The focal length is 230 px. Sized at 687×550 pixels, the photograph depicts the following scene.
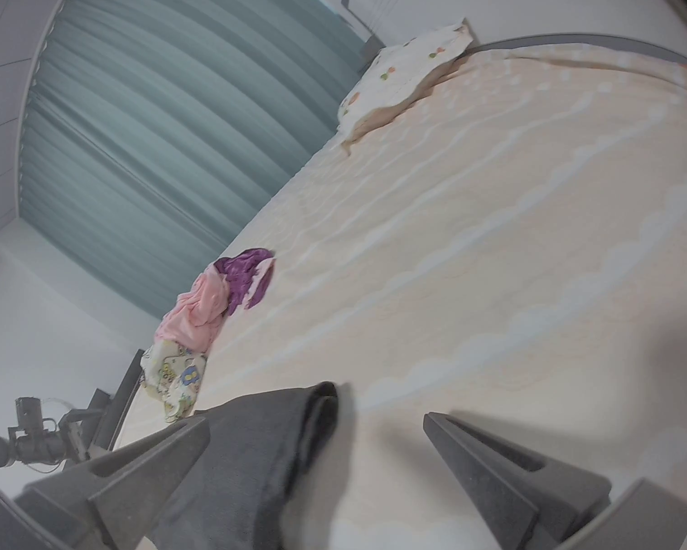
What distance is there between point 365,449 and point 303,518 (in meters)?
0.060

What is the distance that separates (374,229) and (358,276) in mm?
62

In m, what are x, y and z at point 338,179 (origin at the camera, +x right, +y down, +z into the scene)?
(-0.007, -0.193, 0.467)

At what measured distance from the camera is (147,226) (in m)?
1.604

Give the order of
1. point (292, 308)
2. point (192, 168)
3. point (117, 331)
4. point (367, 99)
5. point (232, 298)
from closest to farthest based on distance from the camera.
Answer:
point (292, 308)
point (232, 298)
point (367, 99)
point (192, 168)
point (117, 331)

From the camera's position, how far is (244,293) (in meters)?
0.421

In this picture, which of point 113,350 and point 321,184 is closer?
point 321,184

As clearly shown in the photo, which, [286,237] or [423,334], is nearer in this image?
[423,334]

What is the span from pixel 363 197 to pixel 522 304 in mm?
260

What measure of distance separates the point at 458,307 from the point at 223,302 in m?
0.459

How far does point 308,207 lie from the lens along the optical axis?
0.496 meters

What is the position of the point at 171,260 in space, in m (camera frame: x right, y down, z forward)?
(-1.585, -0.178, 1.838)

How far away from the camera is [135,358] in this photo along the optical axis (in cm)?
188.0

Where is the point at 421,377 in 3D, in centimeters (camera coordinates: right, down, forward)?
(4.4, 5.4, 11.8)

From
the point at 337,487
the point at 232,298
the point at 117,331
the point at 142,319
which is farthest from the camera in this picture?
the point at 142,319

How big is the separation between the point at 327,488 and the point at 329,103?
1.633 metres

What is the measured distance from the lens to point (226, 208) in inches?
63.28

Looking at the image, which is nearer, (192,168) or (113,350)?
(192,168)

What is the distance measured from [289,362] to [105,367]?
10.233 ft

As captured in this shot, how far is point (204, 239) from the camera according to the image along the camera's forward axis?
174.2 centimetres

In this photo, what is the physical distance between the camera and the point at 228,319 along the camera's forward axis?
1.422 ft

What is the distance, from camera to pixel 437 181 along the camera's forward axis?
0.745ft

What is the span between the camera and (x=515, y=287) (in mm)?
113
